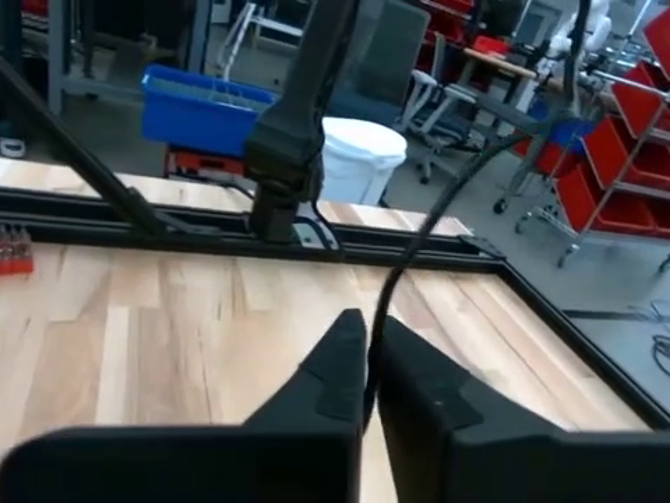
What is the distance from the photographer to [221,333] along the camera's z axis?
41.3 centimetres

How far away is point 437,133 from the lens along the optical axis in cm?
355.1

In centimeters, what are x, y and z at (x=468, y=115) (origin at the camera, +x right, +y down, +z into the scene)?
(112.9, -115.7, 385.5)

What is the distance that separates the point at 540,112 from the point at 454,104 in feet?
2.127

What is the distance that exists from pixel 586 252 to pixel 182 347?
3469mm

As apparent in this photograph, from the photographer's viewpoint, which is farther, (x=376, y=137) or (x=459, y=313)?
(x=376, y=137)

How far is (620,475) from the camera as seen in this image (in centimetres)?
3.6

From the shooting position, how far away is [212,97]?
1902 mm

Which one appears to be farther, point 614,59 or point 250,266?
point 614,59

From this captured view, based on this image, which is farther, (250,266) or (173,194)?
(173,194)

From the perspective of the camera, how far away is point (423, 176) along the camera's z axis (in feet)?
11.481

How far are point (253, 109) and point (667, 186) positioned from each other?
8.547ft

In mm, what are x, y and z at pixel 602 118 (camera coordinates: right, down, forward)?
(1699, -849, 2887)

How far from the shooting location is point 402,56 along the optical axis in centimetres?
274.2

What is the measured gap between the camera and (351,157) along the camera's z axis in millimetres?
1647

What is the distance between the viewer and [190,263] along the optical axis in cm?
48.8

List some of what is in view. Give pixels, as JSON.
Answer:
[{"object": "thin black cord", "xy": [437, 210]}]

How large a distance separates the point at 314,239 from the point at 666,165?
3.126 meters
